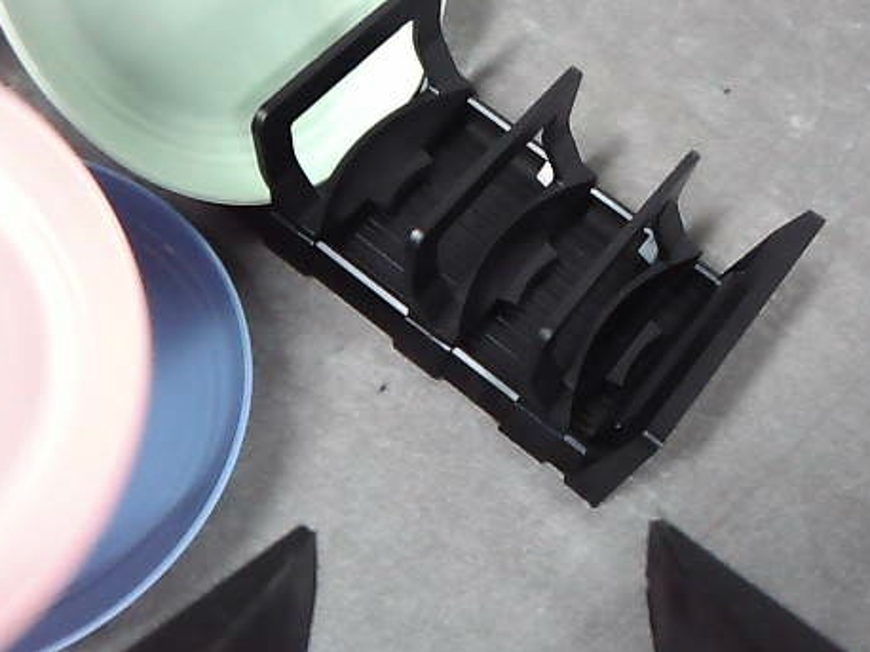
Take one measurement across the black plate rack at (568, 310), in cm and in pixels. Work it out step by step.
Actual span ≈ 18.0 cm
Opposite edges: (306, 67), (715, 367)
Apparent span = sqrt((715 - 306)^2 + (367 - 67)^2) = 507 px
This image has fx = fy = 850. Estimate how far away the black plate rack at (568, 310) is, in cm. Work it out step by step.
Distance = focal length * actual span / apparent span = 850 * 18.0 / 507 = 30.2 cm
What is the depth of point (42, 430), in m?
0.274
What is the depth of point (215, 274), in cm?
32.2
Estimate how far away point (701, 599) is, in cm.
9.6
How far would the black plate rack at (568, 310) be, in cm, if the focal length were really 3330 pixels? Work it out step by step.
Distance = focal length * actual span / apparent span = 3330 * 18.0 / 507 = 118.2 cm
